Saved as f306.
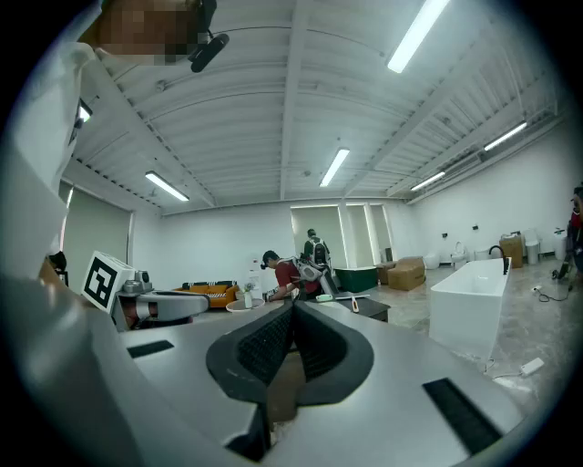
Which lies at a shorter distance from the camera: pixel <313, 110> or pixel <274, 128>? pixel <313, 110>
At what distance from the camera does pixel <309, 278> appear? 147cm
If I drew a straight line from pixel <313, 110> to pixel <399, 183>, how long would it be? 379cm
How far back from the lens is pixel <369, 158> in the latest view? 252cm
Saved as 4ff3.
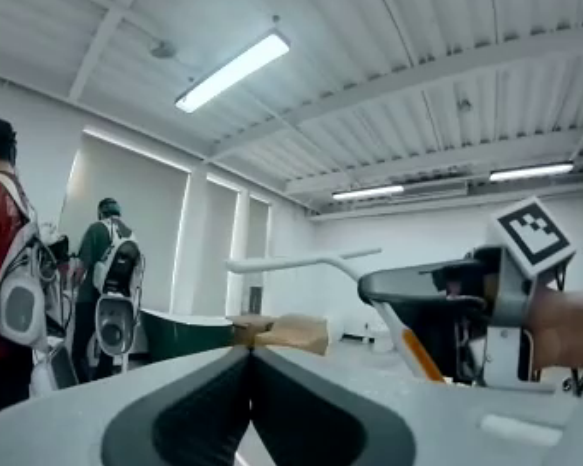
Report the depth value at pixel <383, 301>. 24cm
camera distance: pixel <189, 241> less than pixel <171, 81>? no
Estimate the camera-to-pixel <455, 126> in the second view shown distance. 278cm
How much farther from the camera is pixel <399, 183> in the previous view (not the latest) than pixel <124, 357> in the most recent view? 152cm
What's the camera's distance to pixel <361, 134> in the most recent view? 312cm
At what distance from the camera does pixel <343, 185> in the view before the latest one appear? 374cm
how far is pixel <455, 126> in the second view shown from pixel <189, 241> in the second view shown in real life 375cm
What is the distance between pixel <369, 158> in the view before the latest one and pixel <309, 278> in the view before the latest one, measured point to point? 280cm
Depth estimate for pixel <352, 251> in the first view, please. 404cm
